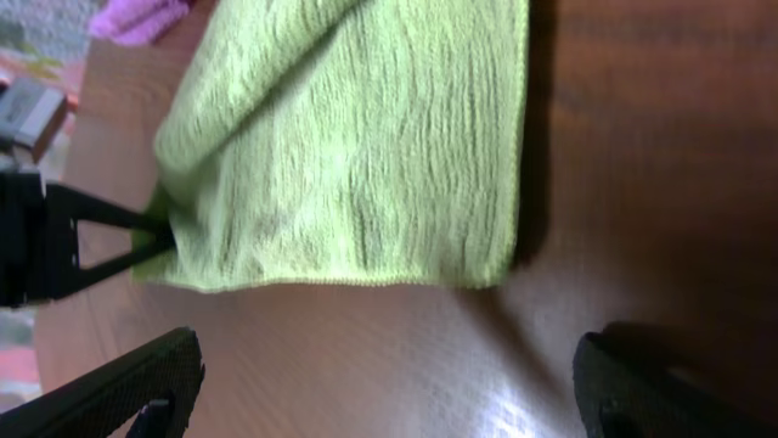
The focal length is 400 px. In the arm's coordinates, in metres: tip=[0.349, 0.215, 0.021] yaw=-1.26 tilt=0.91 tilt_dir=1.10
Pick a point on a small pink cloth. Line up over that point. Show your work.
Small pink cloth: at (130, 22)
Where the gripper would land: (459, 346)
Offset right in the picture ~ -0.318 m
Offset up in the picture ~ 0.247 m
Picture right, in the arm's axes = (cos(yaw), sin(yaw)) = (cos(-1.26), sin(-1.26)) = (0.306, -0.952)
Picture up, in the arm's axes = (-sin(yaw), cos(yaw)) = (0.952, 0.306)
Move = offset right * picture right + offset up * picture up = -0.318 * (0.306, -0.952) + 0.247 * (0.952, 0.306) = (0.138, 0.378) m
New position = tip + move = (0.349, 0.215) + (0.138, 0.378) = (0.487, 0.593) m
Length of the move = sqrt(0.138**2 + 0.378**2) = 0.402 m
Lined up already (within 0.02 m)? 0.402 >= 0.02, so no
